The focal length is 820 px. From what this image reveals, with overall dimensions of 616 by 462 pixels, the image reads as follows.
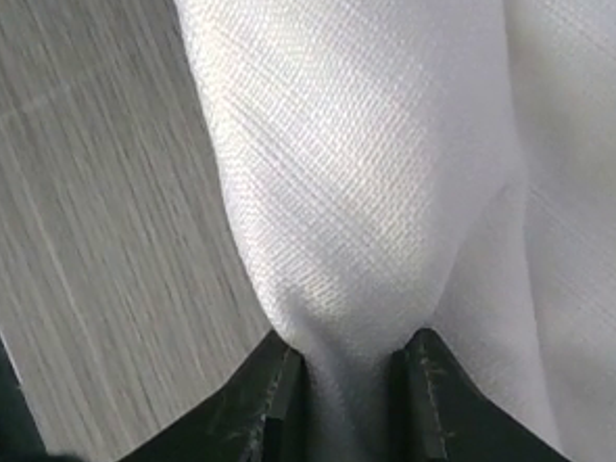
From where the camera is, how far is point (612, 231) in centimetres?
13.8

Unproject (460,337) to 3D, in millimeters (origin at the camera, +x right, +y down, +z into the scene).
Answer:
(27, 19, 142)

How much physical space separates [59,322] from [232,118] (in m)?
0.100

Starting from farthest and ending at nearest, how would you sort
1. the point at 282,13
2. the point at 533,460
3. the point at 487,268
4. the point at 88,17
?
the point at 88,17 > the point at 487,268 > the point at 282,13 > the point at 533,460

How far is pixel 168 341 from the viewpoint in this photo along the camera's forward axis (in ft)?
0.629

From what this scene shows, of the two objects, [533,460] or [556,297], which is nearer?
[533,460]

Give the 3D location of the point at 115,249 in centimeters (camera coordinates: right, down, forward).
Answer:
(-4.4, 0.4, 19.2)

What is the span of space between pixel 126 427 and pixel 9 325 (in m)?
0.041

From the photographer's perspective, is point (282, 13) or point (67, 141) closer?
point (282, 13)

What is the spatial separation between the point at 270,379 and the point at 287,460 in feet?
0.089

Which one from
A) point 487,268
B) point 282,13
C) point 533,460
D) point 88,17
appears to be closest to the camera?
point 533,460

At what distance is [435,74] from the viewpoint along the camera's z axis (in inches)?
4.76

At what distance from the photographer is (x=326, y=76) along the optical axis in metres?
0.120

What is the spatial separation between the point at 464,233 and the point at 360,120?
0.027 m

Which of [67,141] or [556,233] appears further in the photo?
[67,141]

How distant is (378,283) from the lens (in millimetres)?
126

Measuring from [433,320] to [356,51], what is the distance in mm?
48

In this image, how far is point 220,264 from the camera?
179 mm

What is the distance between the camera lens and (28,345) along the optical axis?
214 millimetres

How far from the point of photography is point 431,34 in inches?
4.73

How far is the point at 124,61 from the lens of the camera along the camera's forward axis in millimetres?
178

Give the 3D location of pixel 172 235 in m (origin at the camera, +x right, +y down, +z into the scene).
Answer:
(-0.030, 0.001, 0.184)
